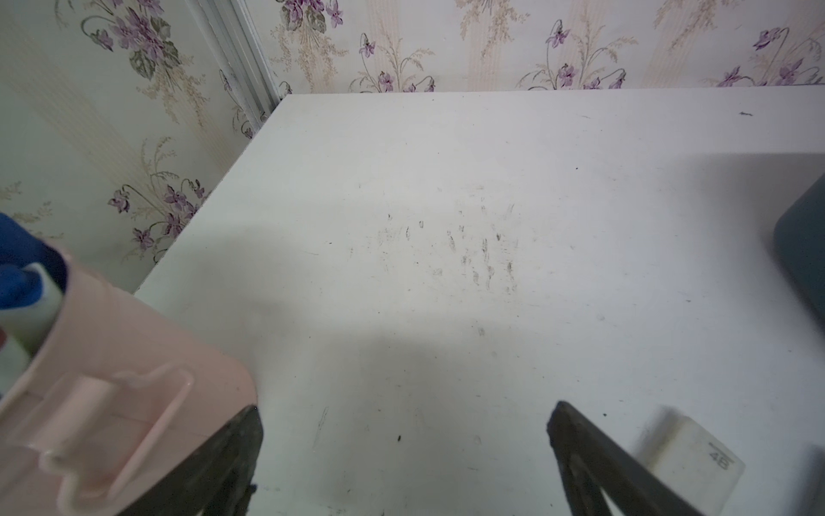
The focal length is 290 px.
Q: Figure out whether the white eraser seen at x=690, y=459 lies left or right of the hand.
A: Right
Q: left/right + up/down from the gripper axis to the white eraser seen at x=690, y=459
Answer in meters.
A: 0.137m right and 0.058m down
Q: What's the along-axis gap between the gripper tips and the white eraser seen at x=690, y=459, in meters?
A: 0.020m
